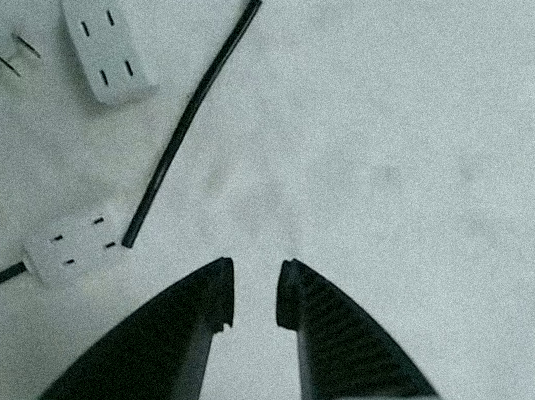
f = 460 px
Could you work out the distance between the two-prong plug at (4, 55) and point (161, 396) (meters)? 0.201
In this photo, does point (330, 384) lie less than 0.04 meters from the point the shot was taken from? No.
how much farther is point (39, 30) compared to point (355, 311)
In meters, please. 0.110
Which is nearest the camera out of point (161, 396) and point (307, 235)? point (161, 396)
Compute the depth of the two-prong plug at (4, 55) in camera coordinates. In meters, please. 0.218
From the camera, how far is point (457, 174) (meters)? 0.220
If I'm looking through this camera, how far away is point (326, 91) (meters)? 0.217
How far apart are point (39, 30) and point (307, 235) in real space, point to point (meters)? 0.162
